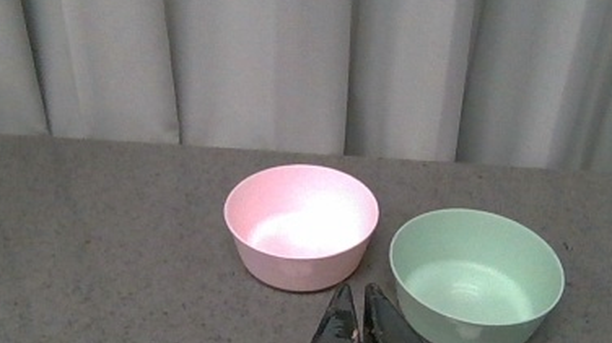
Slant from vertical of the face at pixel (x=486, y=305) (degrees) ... 84
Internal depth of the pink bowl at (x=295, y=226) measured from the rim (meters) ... 0.045
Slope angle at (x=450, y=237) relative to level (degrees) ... 73
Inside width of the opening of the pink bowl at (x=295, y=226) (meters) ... 0.116
